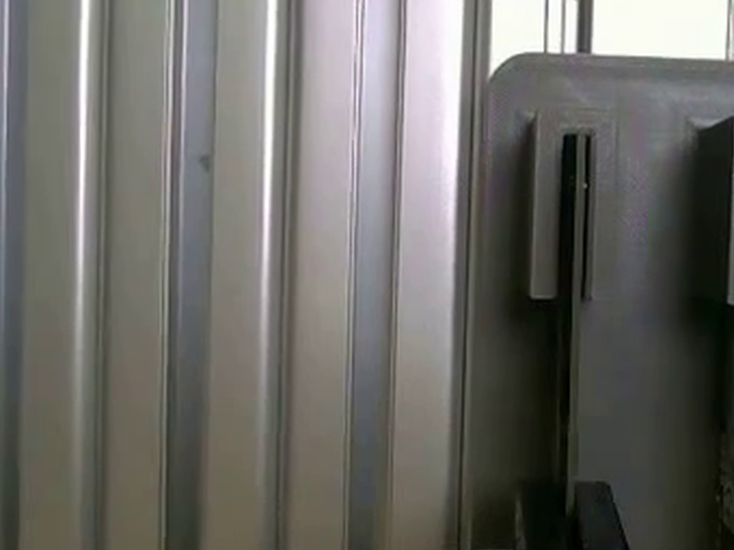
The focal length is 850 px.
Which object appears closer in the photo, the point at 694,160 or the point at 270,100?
the point at 694,160

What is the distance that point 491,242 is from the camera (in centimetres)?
17.9

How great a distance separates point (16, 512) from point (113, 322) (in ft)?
0.155

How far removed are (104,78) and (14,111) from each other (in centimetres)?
2.1

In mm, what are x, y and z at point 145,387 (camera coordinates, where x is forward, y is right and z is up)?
(193, -47, -24)

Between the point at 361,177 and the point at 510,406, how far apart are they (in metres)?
0.059

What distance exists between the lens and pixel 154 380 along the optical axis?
0.193 meters

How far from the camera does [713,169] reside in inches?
6.18

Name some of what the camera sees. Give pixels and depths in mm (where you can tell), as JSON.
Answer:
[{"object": "ram", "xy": [568, 328]}, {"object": "holder", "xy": [655, 283], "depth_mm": 170}]

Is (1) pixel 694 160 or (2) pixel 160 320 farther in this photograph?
(2) pixel 160 320

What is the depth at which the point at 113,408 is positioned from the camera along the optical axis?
19.4 centimetres

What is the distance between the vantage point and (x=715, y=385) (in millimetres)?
169

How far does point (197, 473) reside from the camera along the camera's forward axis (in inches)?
7.63

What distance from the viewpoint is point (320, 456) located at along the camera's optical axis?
18.9 cm

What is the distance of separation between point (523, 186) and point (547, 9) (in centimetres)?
4.0

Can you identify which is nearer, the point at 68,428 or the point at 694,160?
the point at 694,160

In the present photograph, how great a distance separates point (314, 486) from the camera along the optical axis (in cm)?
18.9

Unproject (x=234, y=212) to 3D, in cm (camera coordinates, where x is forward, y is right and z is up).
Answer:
(19.0, -2.8, 1.4)
